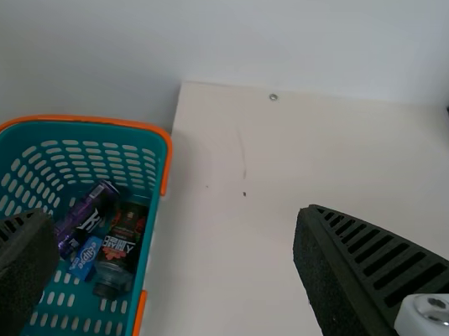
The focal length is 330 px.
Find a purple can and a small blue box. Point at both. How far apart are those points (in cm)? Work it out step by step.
Purple can: at (84, 217), depth: about 56.4 cm
Small blue box: at (84, 260), depth: about 56.0 cm
Difference in the image plane: about 7.3 cm
Depth difference = 56.4 - 56.0 = 0.4 cm
Distance = sqrt(difference in the image plane^2 + depth difference^2) = sqrt(7.3^2 + 0.4^2) = 7.3 cm
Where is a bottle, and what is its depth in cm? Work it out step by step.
Position in the image: (117, 259)
Opposite edges: (105, 297), (136, 202)
Span in pixels = sqrt((136 - 105)^2 + (297 - 202)^2) = 100 px
True span: about 16.1 cm
Depth = focal length * true span / span in pixels = 330 * 16.1 / 100 = 53.1 cm
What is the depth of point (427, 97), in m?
0.564
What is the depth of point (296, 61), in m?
0.535
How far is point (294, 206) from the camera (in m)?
0.486
